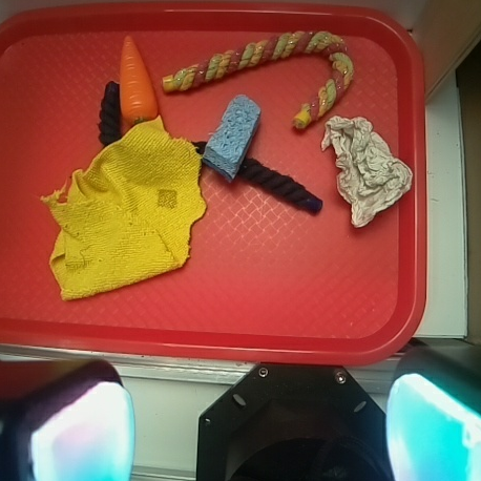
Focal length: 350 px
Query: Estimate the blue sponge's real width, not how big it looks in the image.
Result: 1.1 inches
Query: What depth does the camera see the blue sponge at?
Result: 10.3 inches
